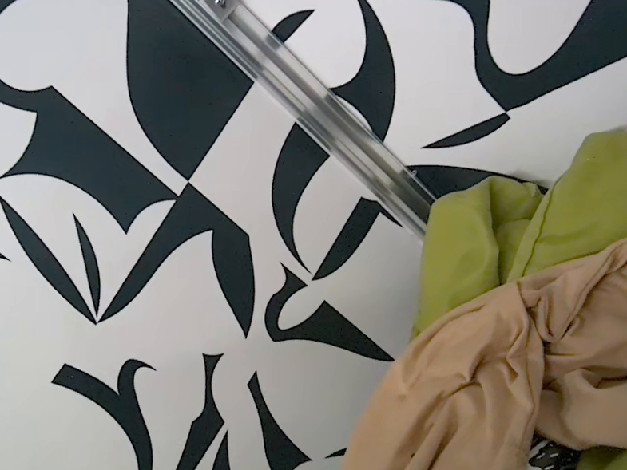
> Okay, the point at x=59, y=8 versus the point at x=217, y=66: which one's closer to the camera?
point at x=59, y=8
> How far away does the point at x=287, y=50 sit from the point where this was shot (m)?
0.576
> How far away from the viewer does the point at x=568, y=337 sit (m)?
0.365
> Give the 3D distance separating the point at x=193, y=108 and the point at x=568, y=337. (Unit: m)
0.381
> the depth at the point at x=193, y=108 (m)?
0.549
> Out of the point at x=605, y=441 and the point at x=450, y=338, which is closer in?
point at x=605, y=441
